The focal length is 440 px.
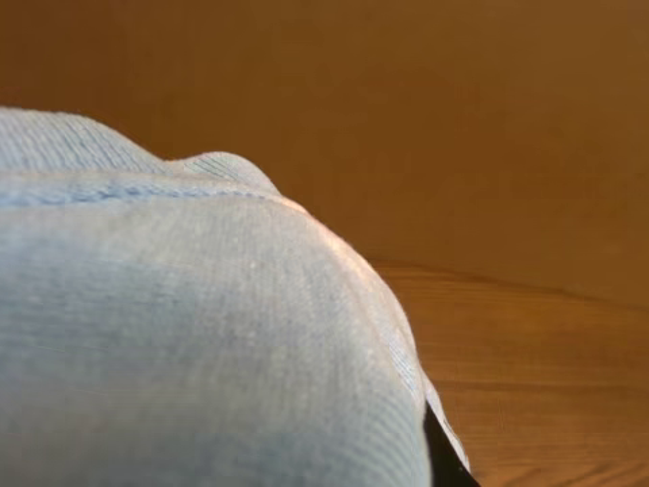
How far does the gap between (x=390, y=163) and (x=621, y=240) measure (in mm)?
377

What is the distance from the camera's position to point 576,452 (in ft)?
1.50

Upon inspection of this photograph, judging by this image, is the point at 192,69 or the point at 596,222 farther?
the point at 596,222

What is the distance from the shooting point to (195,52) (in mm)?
338

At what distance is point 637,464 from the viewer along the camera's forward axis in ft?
1.56

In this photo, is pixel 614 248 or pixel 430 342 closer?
pixel 430 342

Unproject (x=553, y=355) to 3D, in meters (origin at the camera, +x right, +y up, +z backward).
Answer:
(0.304, -0.148, -0.552)

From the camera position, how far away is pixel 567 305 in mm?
643

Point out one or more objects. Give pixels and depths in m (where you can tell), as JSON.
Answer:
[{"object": "plain brown wall", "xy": [477, 135], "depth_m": 0.415}, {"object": "table", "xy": [584, 392], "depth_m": 0.525}, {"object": "shirt", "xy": [138, 337]}]

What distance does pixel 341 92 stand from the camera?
1.215 ft

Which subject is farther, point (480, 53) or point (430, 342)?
point (430, 342)

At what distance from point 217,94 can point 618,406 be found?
23.61 inches

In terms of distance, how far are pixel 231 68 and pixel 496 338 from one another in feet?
1.40

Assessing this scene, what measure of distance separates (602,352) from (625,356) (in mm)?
52

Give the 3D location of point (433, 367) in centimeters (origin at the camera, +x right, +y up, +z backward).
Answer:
(11.9, -13.4, -46.7)

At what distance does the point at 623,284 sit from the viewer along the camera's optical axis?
65.9 centimetres

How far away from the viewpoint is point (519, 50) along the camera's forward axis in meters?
0.35

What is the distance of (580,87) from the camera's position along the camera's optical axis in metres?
0.38
